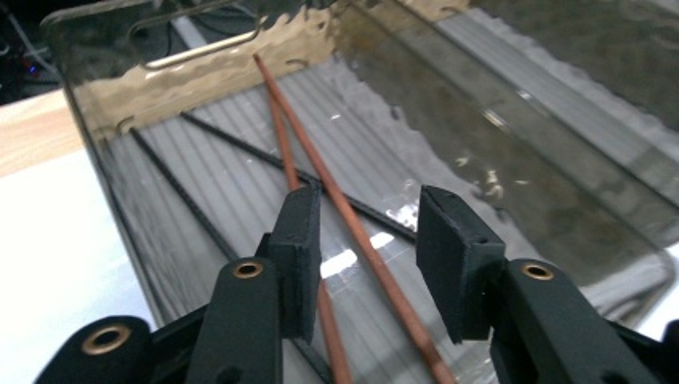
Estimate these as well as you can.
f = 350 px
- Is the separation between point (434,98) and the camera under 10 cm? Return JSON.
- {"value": false}
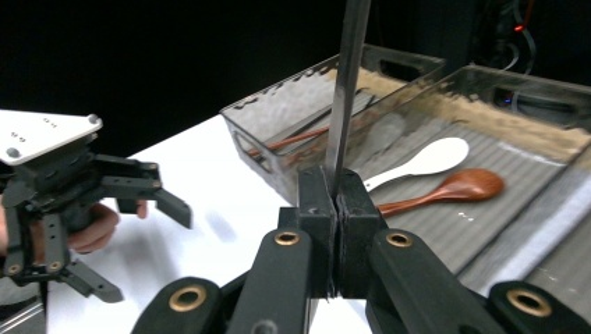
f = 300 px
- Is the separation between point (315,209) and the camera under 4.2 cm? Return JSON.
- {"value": false}
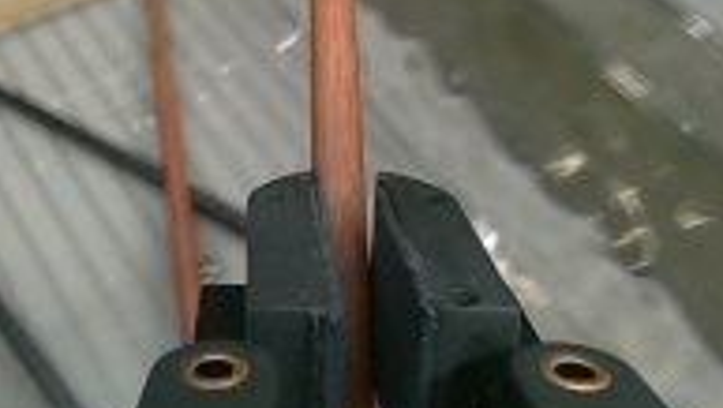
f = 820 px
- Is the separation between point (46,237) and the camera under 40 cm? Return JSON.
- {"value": true}
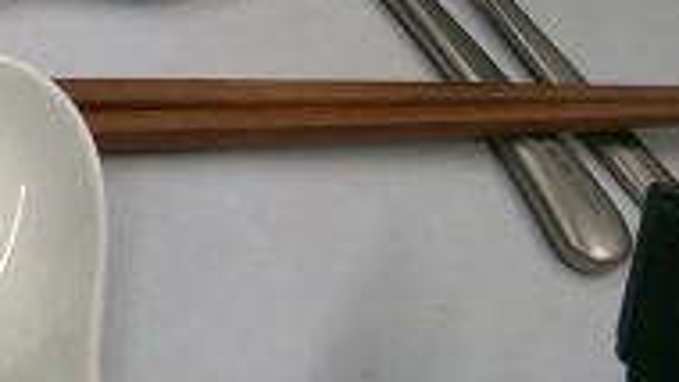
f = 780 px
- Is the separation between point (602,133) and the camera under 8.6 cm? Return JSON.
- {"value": false}
